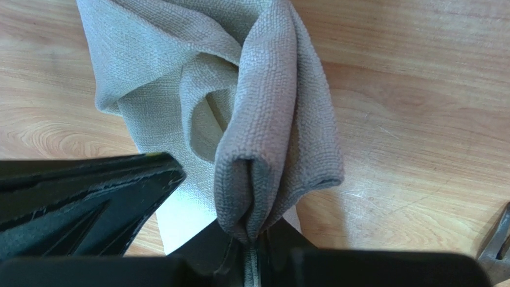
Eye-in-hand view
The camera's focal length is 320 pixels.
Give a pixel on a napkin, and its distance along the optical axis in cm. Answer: (265, 112), 8.3 cm
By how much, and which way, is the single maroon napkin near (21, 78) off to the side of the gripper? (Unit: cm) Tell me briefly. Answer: I can't see the single maroon napkin here.
